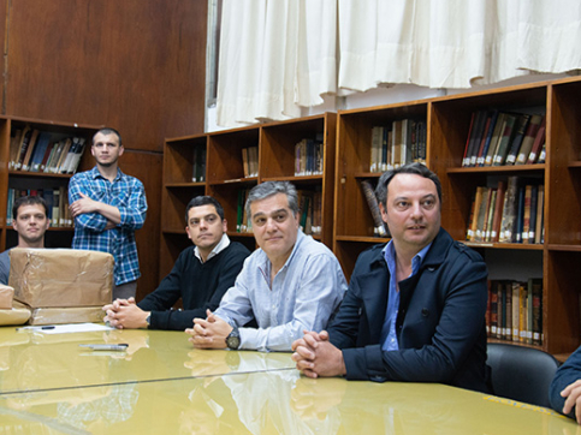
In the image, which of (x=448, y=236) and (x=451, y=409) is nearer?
(x=451, y=409)

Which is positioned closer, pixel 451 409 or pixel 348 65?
pixel 451 409

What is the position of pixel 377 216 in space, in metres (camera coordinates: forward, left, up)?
(4.01, -0.51, 0.00)

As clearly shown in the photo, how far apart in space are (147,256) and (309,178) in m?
1.96

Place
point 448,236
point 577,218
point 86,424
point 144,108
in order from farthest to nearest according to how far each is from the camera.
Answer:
point 144,108
point 577,218
point 448,236
point 86,424

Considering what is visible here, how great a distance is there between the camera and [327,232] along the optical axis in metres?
4.07

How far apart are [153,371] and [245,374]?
0.85 feet

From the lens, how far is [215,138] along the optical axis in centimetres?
498

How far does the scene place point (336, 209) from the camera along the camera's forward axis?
3958 mm

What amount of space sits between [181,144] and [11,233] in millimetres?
1521

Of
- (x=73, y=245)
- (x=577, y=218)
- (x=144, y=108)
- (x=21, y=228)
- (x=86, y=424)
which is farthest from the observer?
(x=144, y=108)

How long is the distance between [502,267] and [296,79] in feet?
6.30

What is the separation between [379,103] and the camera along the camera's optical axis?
14.2 feet

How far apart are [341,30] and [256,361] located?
2.71m

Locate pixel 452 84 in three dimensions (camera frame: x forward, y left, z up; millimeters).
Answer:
(3690, -876, 718)

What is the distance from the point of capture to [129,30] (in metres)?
5.52

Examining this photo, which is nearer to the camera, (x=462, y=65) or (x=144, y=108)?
(x=462, y=65)

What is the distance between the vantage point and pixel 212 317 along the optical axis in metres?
2.31

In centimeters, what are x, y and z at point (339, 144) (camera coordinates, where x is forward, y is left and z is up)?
(395, -29, 42)

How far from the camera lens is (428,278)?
2.02 m

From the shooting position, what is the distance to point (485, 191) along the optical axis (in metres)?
3.51

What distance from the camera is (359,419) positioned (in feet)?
4.75

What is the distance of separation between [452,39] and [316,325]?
6.65ft
